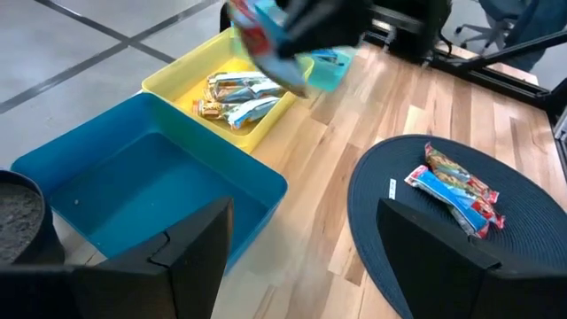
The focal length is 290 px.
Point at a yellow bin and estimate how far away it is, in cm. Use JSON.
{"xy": [178, 82], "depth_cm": 47.9}
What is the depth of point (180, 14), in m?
2.321
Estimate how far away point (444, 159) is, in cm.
49.4
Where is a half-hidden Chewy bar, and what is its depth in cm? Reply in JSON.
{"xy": [422, 180], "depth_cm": 45.2}
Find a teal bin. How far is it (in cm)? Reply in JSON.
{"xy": [140, 167], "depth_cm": 40.3}
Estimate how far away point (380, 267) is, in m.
0.367
